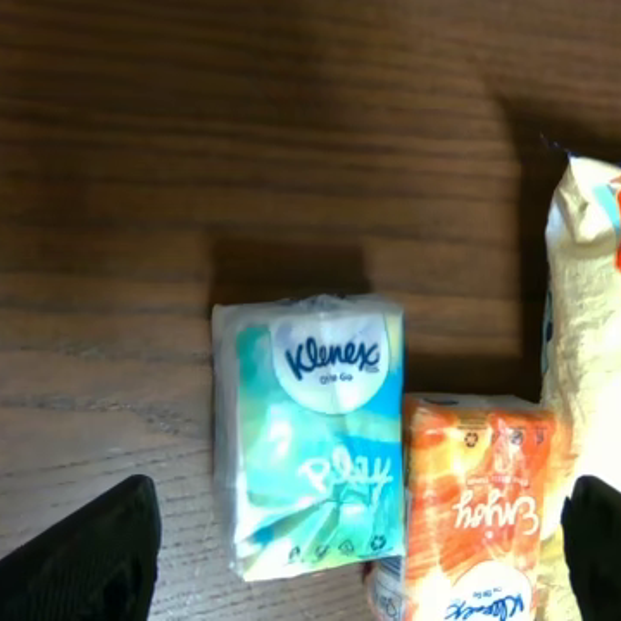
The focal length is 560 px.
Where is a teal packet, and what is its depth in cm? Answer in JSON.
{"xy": [309, 352], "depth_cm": 14.5}
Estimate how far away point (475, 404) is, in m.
0.179
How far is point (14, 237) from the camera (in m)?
0.145
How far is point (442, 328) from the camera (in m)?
0.196
